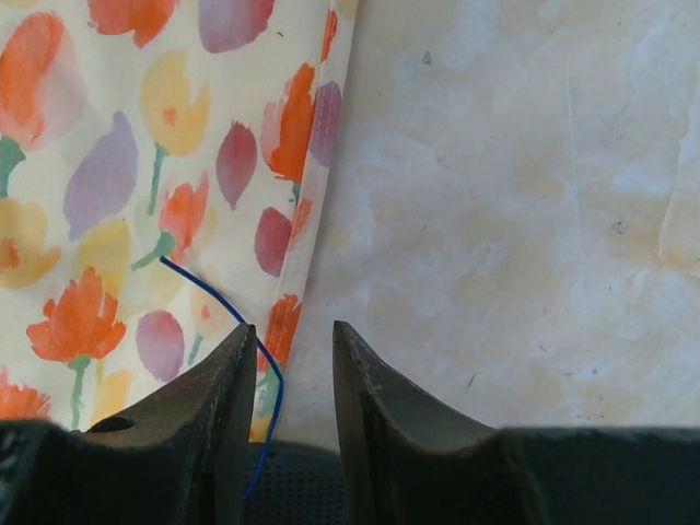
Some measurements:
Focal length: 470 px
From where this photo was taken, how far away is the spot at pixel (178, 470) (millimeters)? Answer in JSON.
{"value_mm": 58}
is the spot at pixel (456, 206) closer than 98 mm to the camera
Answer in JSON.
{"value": false}
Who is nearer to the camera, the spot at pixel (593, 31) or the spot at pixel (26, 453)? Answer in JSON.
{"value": "spot at pixel (26, 453)"}
